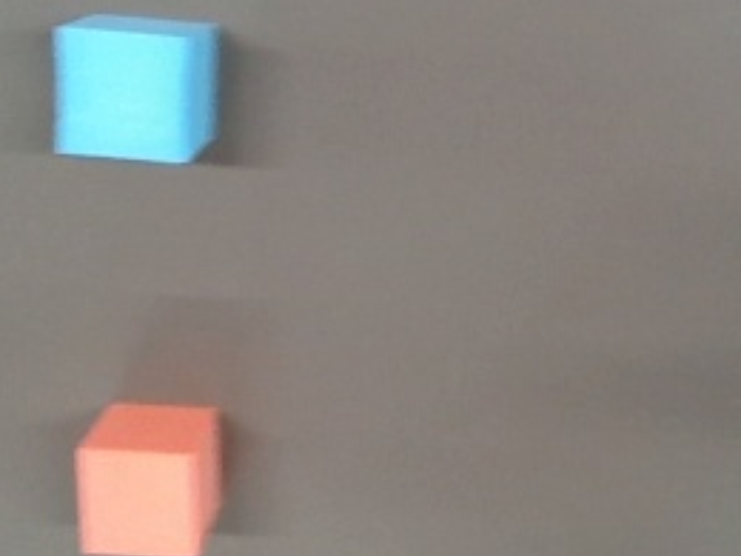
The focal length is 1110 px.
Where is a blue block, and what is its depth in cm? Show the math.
Pixel: (135, 78)
Endpoints: (136, 18), (136, 158)
Apparent size = 158 - 18 = 140 px
Real size ≈ 6.5 cm
Depth = focal length * real size / apparent size = 1110 * 6.5 / 140 = 51.5 cm
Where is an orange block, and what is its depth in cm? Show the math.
Pixel: (149, 460)
Endpoints: (78, 481), (218, 481)
Apparent size = 218 - 78 = 140 px
Real size ≈ 7.4 cm
Depth = focal length * real size / apparent size = 1110 * 7.4 / 140 = 58.7 cm
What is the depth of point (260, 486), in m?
0.642
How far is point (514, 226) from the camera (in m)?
0.589
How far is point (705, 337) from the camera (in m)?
0.607
